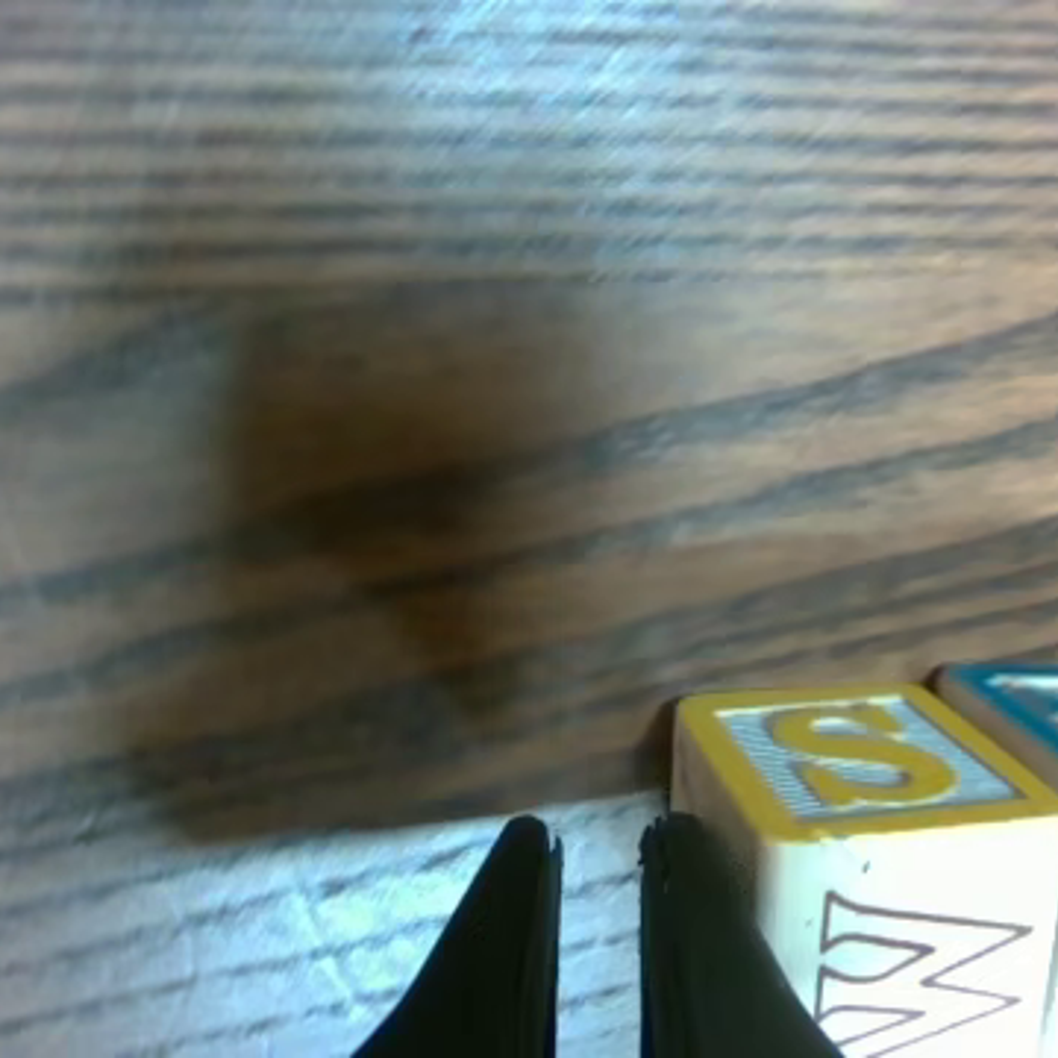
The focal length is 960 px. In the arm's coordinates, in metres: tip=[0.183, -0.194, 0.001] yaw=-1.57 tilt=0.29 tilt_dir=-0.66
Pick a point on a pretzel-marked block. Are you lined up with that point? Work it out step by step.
Pretzel-marked block: at (889, 824)
Where the gripper would land: (559, 809)
Gap right in the picture ≈ 0.024 m
Gap up in the picture ≈ 0.012 m
Picture right, in the arm's axes = (cos(yaw), sin(yaw)) = (cos(-1.57), sin(-1.57)) = (0.001, -1.000)
Picture up, in the arm's axes = (-sin(yaw), cos(yaw)) = (1.000, 0.001)
Move = gap right × picture right + gap up × picture up = 0.024 × (0.001, -1.000) + 0.012 × (1.000, 0.001) = (0.012, -0.024) m
Goal = tip + move = (0.183, -0.194) + (0.012, -0.024) = (0.195, -0.218) m
Distance to move = √(0.012² + (-0.024)²) = 0.027 m
Lined up (within 0.02 m)? 0.027 ≥ 0.02, so no
